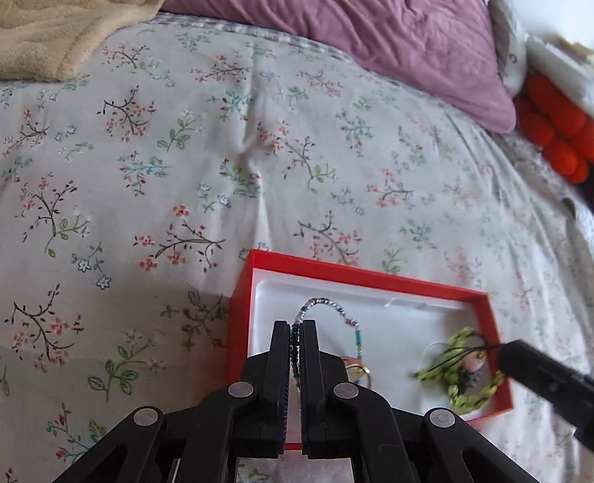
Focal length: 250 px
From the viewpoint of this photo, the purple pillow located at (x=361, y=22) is 16.9 inches away.
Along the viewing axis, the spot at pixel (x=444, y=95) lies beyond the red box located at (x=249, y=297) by 15.4 inches.
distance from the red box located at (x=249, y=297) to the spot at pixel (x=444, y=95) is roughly 23.8 inches
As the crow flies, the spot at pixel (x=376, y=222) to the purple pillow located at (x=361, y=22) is 16.1 inches.
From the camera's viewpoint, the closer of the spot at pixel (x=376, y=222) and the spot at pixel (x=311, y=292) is the spot at pixel (x=311, y=292).
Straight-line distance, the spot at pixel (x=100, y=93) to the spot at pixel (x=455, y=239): 15.5 inches.
